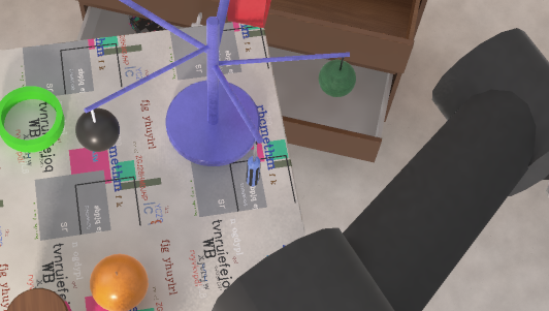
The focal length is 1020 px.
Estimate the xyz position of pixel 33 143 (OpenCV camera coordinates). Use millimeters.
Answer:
(-334, -17, 1422)

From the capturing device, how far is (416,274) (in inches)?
27.26

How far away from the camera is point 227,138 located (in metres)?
1.452

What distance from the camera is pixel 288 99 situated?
2.370 m

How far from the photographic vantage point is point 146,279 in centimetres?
132.6

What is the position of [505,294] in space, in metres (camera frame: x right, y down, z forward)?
(0.532, 0.321, 2.344)

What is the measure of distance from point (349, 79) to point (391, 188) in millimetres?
618

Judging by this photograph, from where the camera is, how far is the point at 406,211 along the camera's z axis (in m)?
0.723

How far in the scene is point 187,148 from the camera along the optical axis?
1.443 meters

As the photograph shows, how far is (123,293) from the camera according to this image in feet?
4.269

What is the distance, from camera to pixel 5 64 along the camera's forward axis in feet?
4.913

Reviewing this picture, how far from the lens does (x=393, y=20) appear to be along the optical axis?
2046 mm

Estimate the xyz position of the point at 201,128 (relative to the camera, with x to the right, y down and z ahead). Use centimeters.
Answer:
(-10.4, -3.8, 145.7)
